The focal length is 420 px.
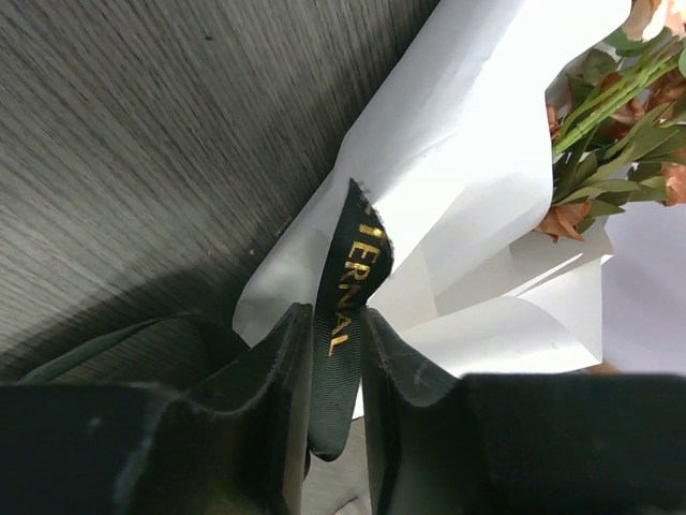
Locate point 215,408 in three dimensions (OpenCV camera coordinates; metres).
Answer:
(-0.012, 0.014, 0.041)

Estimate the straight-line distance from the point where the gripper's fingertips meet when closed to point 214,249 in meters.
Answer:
0.06

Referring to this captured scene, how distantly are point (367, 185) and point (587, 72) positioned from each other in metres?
0.18

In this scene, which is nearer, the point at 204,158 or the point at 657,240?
the point at 204,158

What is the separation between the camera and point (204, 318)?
188 millimetres

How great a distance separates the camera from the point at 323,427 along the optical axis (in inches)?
6.53

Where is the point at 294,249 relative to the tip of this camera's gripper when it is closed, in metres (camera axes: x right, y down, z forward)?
(-0.016, -0.022, 0.011)

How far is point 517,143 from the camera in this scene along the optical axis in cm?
19.6

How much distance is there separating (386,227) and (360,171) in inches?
0.84

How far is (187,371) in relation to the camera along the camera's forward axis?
204 millimetres

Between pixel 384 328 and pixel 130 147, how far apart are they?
0.301ft

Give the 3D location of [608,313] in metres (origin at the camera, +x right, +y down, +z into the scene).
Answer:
(0.474, 0.097, 0.748)

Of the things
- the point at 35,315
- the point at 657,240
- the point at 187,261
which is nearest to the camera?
the point at 35,315

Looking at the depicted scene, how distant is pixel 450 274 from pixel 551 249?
6.4cm

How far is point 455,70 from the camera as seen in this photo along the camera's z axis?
0.13 meters

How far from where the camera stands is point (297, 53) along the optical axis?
0.14 meters

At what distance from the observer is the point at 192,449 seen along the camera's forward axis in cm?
3.8

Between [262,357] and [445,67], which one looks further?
[445,67]

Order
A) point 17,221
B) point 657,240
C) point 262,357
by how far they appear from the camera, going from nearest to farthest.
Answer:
point 262,357
point 17,221
point 657,240

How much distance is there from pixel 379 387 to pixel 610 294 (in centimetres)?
77.4

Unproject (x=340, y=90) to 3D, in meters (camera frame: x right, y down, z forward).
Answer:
(-0.001, -0.064, 0.159)

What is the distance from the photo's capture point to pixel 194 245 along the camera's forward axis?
0.529 feet

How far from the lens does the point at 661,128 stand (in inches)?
8.97

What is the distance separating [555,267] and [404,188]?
134 mm

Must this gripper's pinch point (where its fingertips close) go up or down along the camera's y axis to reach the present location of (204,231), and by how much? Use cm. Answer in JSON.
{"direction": "up", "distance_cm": 2.9}

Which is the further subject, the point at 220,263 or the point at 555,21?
the point at 220,263

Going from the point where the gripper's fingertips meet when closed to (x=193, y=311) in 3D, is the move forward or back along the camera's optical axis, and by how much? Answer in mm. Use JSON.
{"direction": "forward", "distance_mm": 33}
